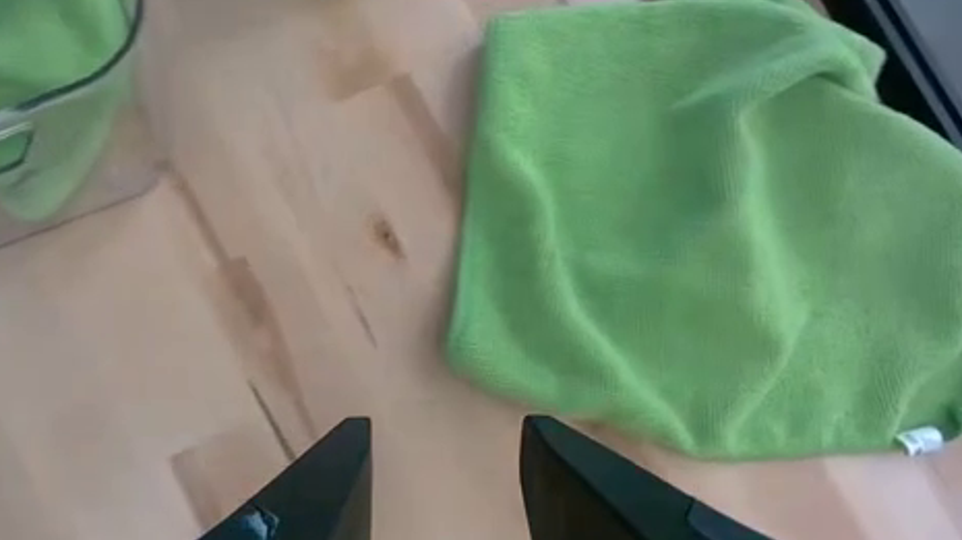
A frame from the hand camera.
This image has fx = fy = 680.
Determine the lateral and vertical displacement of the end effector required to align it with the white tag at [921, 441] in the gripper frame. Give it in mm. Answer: right by 239 millimeters, down by 102 millimeters
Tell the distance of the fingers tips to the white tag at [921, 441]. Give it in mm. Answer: 319 millimeters
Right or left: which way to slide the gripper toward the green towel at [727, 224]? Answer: right
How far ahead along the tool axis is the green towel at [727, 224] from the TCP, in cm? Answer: 19.4 centimeters
